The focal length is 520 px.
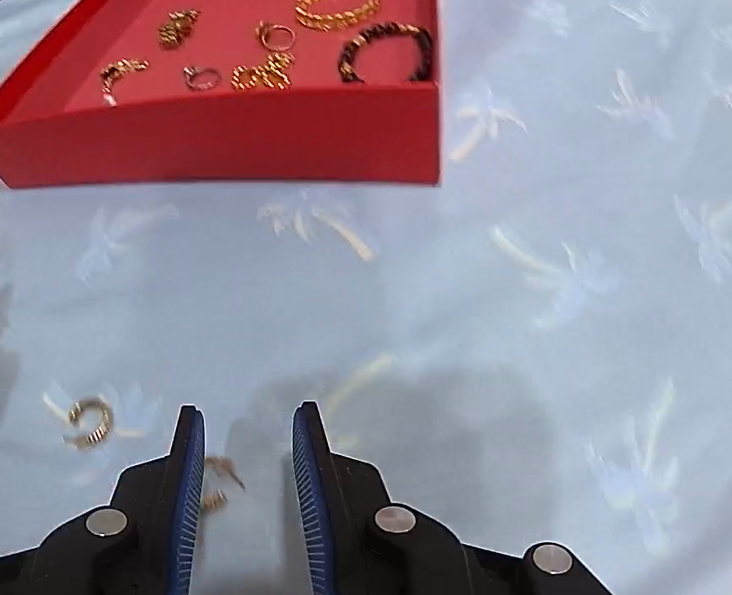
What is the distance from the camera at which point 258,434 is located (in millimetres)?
158

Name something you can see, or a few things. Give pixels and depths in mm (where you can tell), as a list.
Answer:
- gold bangle (339, 2)
- black bead bracelet (389, 55)
- red tray (228, 156): 210 mm
- gold ring (90, 424)

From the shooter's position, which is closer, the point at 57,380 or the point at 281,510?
the point at 281,510

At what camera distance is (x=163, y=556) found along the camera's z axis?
0.228 feet

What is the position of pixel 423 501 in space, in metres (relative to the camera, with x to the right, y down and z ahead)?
(0.018, 0.058, 0.142)

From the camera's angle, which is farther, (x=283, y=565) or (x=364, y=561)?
(x=283, y=565)

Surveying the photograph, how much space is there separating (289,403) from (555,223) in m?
0.122

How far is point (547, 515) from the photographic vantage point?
5.37 inches

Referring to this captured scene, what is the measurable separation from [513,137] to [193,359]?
0.168 m

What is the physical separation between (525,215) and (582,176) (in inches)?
1.50

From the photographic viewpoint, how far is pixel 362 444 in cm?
15.4

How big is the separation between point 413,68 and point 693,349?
0.191 m

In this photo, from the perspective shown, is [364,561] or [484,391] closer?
[364,561]

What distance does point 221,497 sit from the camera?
14.6 centimetres

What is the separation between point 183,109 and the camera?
7.41 inches

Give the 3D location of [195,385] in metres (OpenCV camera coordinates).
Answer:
(-0.057, 0.030, 0.169)

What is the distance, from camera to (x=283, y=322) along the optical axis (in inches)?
7.12

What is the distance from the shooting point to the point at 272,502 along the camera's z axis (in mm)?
145
